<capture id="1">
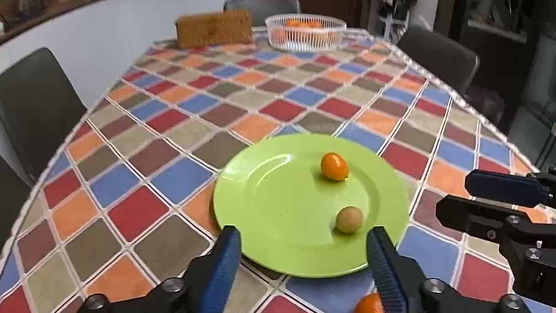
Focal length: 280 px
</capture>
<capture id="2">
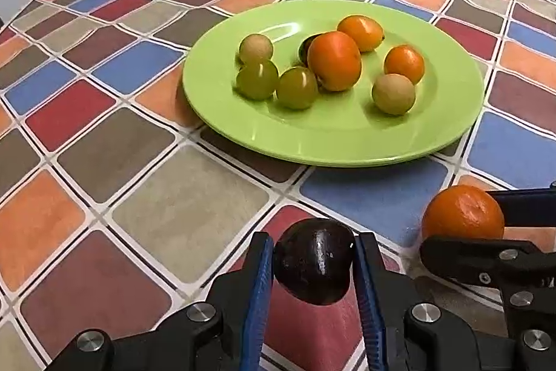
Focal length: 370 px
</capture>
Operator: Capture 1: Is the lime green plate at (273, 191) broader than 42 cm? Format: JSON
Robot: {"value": false}
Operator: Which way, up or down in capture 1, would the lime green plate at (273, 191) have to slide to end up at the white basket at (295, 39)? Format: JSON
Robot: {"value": "up"}
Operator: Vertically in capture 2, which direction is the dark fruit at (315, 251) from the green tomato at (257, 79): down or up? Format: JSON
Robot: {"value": "down"}
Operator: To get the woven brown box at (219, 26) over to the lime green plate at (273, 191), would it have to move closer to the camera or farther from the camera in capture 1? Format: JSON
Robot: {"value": "closer"}
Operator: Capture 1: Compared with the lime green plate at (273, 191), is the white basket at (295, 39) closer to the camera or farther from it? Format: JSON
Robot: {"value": "farther"}
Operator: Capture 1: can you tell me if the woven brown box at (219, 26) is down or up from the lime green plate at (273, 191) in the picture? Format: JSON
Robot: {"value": "up"}
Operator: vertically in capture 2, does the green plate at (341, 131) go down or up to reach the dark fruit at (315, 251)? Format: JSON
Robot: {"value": "down"}
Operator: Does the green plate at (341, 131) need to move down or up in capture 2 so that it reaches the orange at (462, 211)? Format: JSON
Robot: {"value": "down"}
